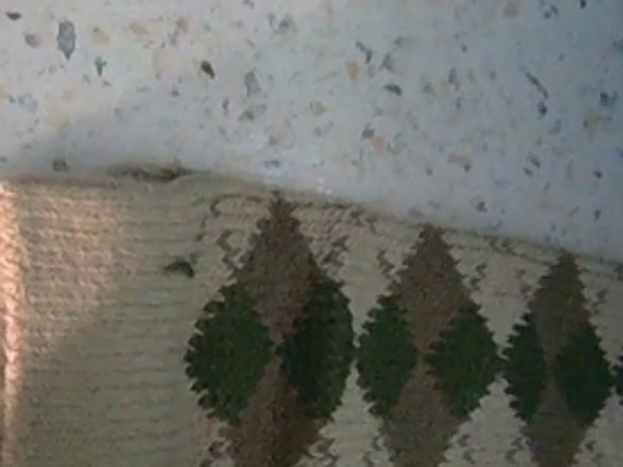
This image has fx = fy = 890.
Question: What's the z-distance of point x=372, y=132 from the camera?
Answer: 138 mm.

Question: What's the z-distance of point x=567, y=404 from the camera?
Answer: 141 mm.

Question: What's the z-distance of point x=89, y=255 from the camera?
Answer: 95 mm.

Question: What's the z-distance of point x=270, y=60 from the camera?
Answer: 129 mm.

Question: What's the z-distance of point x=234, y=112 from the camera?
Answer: 124 mm.

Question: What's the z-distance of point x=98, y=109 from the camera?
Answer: 113 mm.

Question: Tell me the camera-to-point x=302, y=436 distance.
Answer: 112 mm.

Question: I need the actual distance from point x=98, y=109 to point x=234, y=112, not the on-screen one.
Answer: 20 mm.

